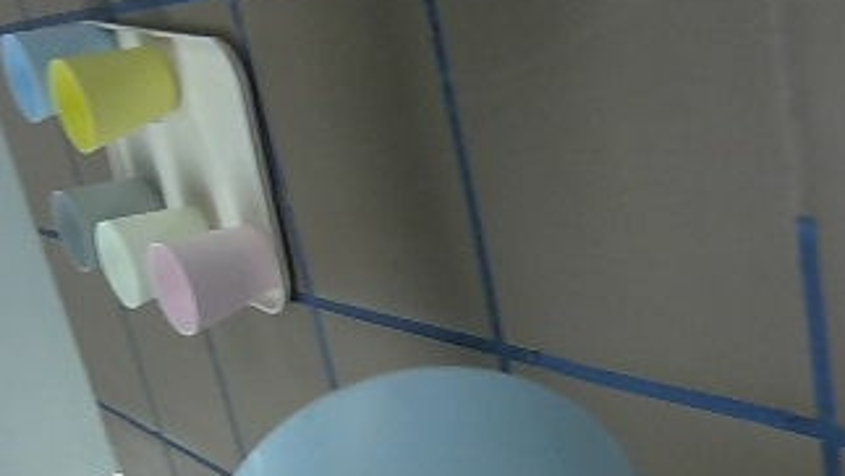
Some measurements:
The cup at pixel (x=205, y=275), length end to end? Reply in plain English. 3.9 inches, roughly.
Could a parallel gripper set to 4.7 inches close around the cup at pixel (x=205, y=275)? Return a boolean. True
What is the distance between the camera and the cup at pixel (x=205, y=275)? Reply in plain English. The camera is 36.7 inches from the cup at pixel (x=205, y=275).
